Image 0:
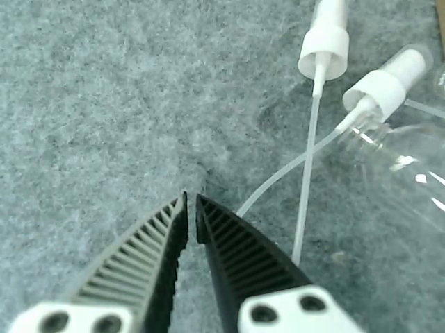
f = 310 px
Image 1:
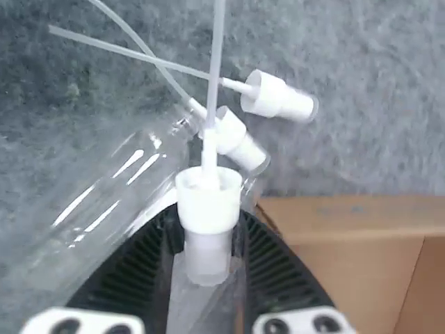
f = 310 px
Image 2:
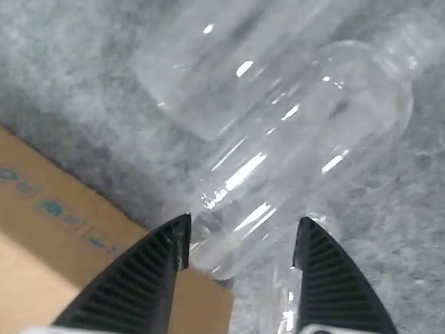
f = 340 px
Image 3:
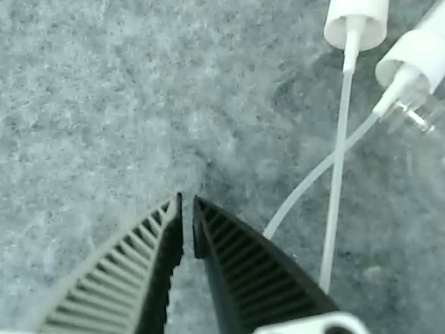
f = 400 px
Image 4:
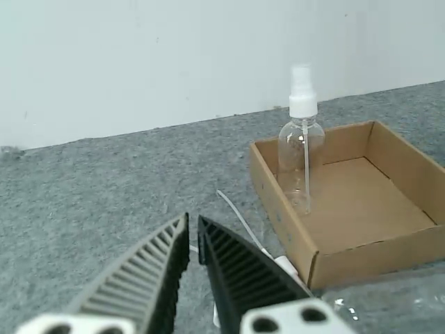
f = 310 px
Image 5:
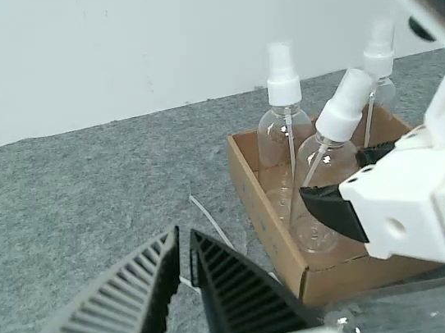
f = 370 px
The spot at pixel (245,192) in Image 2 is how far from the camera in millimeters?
156 millimeters
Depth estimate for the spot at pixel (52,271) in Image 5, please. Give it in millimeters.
275 millimeters
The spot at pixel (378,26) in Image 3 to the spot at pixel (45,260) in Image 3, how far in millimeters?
144 millimeters
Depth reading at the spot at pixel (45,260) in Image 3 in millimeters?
142 millimeters
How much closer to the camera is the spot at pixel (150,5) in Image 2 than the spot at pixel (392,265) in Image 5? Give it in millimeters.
88 millimeters
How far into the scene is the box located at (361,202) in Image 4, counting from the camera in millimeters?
316 millimeters
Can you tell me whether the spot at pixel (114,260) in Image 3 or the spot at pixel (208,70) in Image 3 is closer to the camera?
the spot at pixel (114,260) in Image 3
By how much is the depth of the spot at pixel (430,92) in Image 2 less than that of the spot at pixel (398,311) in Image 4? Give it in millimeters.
86 millimeters
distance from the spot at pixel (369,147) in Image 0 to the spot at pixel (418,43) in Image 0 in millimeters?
60 millimeters
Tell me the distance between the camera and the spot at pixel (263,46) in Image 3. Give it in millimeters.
154 millimeters
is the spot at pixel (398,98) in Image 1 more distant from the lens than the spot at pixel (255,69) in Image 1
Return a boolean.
true
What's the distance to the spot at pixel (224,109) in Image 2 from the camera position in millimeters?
146 millimeters
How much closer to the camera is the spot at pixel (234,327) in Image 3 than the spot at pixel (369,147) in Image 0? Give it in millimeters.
63 millimeters
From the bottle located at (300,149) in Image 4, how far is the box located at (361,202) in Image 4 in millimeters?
87 millimeters
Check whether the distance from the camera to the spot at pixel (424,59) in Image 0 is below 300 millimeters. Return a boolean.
true
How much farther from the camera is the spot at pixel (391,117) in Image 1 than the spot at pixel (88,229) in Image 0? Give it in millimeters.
82 millimeters
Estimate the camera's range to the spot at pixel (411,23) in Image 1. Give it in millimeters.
209 millimeters
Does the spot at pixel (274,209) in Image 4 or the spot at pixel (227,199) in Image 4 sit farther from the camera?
the spot at pixel (227,199) in Image 4
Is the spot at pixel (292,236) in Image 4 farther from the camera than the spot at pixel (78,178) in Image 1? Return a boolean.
true
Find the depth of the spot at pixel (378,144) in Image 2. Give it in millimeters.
140 millimeters
